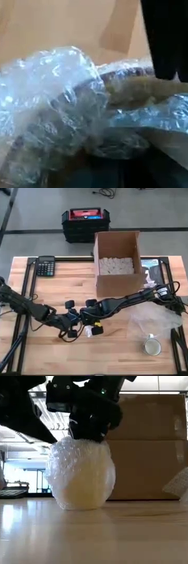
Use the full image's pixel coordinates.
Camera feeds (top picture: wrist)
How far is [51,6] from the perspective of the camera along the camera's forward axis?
13.7 centimetres

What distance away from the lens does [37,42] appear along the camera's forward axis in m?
0.136

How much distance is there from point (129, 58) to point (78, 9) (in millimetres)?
37

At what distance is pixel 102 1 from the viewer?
139 millimetres

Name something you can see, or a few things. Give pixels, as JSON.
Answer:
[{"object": "bubble wrap", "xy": [6, 128]}]

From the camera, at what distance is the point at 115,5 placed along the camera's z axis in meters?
0.139

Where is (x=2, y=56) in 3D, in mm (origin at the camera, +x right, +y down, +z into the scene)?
(-46, -19, 135)

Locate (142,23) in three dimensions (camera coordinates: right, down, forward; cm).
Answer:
(2.6, -3.8, 14.0)

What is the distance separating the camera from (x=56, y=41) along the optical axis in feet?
0.450

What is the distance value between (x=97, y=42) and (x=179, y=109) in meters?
0.065

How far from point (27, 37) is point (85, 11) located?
33 millimetres

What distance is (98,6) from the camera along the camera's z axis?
13.9cm

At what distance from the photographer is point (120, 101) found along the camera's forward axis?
3.69 inches

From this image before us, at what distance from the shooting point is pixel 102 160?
0.076 meters
